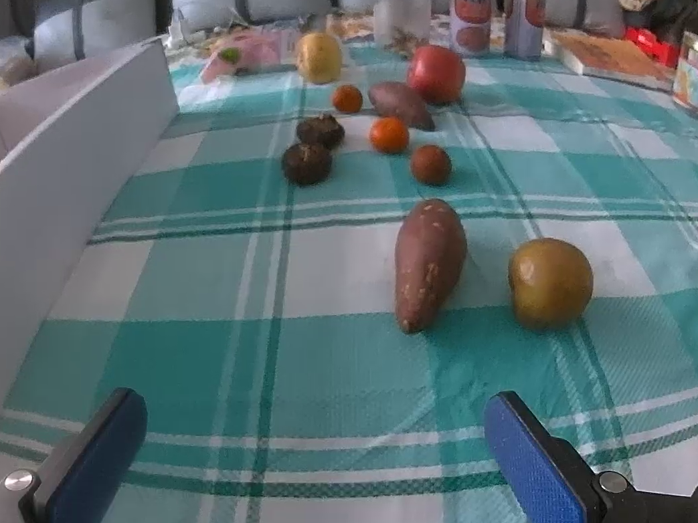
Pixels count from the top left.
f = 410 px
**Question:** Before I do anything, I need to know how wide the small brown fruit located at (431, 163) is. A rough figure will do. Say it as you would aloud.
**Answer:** Three centimetres.

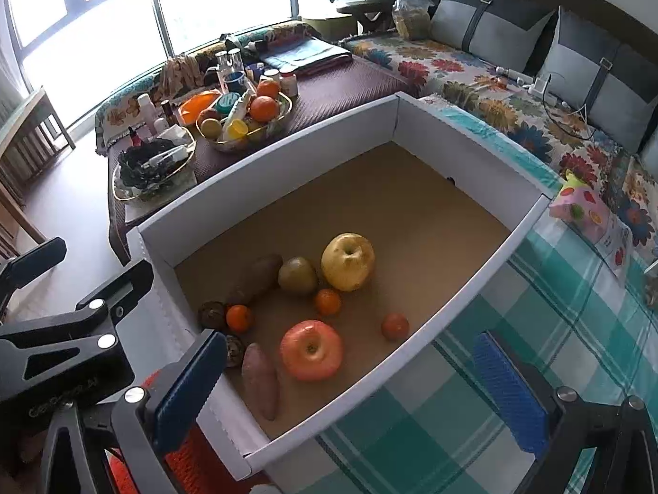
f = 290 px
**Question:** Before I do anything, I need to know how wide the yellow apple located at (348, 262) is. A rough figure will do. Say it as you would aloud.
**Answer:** Six centimetres.

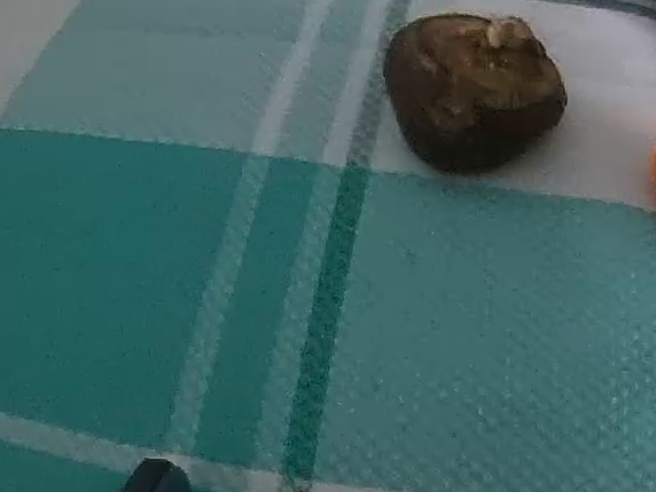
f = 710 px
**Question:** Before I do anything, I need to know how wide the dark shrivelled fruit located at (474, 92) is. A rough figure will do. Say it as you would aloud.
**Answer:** Four centimetres.

